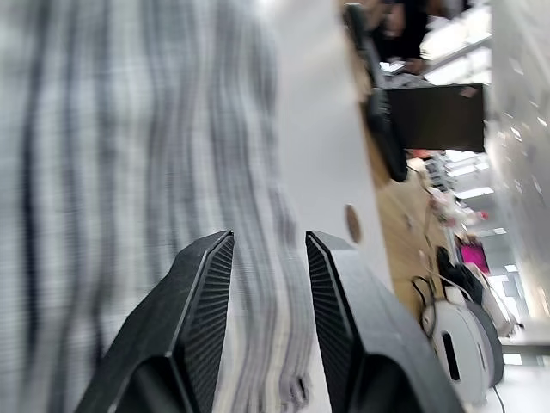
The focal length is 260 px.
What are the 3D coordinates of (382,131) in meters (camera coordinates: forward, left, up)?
(0.503, -0.211, 0.176)

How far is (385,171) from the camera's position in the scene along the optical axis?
0.572 m

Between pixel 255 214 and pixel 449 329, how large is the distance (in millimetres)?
480

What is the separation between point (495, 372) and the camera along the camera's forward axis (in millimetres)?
447

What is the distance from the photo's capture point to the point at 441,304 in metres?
0.492

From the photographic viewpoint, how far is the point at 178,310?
0.199 feet

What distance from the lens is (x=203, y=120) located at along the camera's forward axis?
0.491 feet

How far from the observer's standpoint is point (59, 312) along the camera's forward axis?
8.6 cm

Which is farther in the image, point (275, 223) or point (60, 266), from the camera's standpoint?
point (275, 223)

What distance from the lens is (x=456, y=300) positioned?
1.606 feet

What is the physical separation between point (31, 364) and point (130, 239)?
49 millimetres

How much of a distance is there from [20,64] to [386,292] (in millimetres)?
147

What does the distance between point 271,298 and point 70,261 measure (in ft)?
0.317

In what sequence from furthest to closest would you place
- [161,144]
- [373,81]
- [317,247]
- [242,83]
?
[373,81], [242,83], [161,144], [317,247]

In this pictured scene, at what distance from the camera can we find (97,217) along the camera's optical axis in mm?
101

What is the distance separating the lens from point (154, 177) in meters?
0.122

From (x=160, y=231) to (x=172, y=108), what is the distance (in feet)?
0.206

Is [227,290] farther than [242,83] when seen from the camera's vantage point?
No

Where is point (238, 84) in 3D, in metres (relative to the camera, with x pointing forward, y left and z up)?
(0.178, 0.023, 0.094)

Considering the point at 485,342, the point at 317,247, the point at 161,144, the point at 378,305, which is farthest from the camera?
the point at 485,342

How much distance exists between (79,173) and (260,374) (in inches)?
5.13

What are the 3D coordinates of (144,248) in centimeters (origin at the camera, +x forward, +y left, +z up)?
(11.1, 5.4, -1.1)

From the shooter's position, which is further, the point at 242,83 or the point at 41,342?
the point at 242,83
